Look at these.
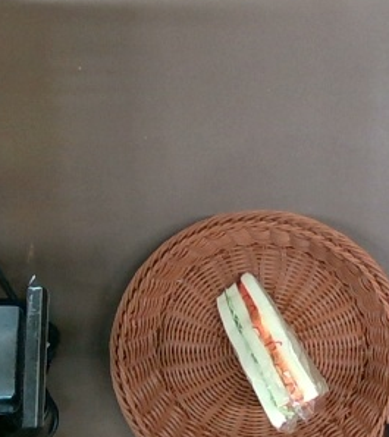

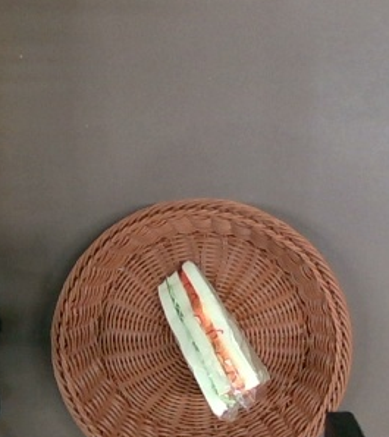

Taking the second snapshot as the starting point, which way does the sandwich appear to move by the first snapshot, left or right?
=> Right.
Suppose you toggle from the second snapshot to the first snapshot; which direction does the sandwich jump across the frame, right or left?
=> Right.
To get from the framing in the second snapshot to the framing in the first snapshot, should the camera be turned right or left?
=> Left.
